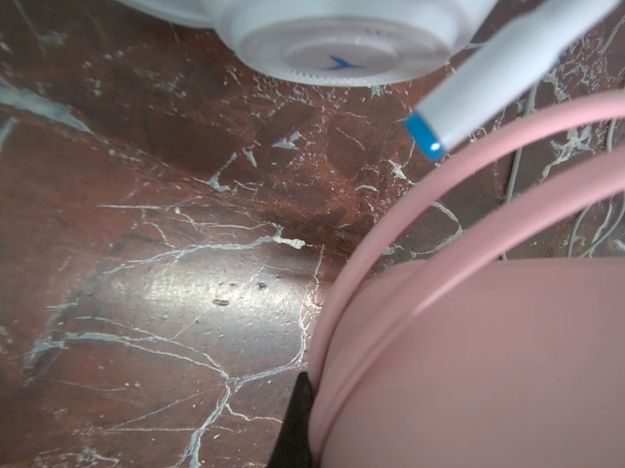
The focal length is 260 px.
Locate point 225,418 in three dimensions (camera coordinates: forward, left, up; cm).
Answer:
(19.5, 6.4, -12.7)

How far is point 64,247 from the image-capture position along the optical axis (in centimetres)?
12.5

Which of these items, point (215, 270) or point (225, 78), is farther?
point (215, 270)

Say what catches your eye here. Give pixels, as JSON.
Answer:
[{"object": "pink headband", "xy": [511, 365]}]

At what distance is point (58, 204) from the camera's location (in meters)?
0.119

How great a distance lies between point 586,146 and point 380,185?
0.769ft

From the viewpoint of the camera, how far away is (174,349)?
0.162 m

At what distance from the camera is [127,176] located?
0.125 m

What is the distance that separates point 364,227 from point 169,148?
0.408ft

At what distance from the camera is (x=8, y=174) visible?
110 mm

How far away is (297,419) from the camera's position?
7.1cm

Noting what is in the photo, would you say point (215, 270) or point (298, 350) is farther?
point (298, 350)

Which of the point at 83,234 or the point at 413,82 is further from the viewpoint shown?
the point at 413,82

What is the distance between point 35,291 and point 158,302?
5.1cm

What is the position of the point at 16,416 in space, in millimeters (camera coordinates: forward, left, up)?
(142, 157, -91)

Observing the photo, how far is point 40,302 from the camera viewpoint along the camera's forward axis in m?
0.129

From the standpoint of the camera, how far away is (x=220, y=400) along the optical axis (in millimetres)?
188
